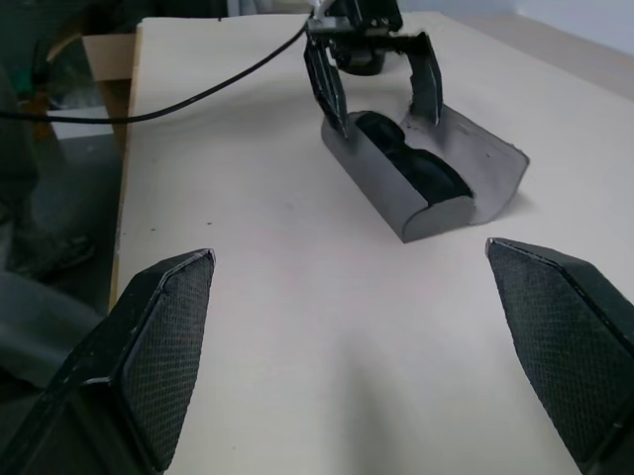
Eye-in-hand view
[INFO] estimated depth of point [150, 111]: 0.391 m
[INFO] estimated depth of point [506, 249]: 0.094 m
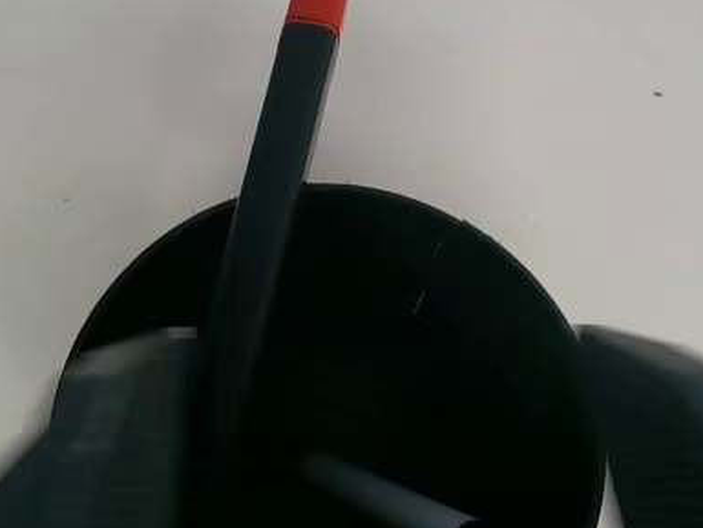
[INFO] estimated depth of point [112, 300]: 0.119 m
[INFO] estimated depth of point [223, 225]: 0.131 m
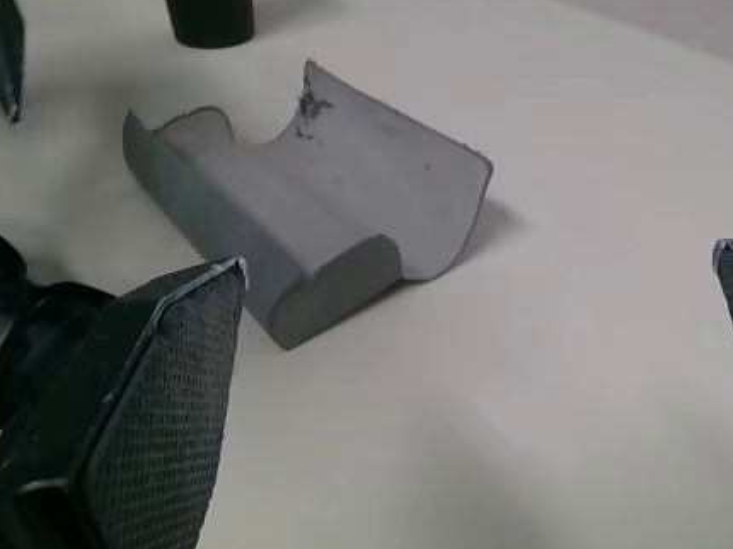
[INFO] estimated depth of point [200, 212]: 0.268 m
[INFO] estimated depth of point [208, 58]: 0.476 m
